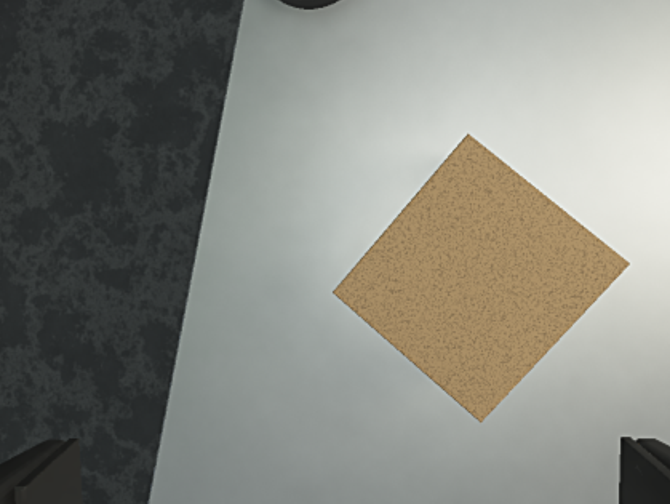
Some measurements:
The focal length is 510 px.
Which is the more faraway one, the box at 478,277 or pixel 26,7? That's pixel 26,7.
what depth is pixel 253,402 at Maybe 40.1cm.
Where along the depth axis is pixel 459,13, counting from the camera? The camera is 35.8cm from pixel 459,13.
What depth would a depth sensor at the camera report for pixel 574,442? Roughly 36.5cm.
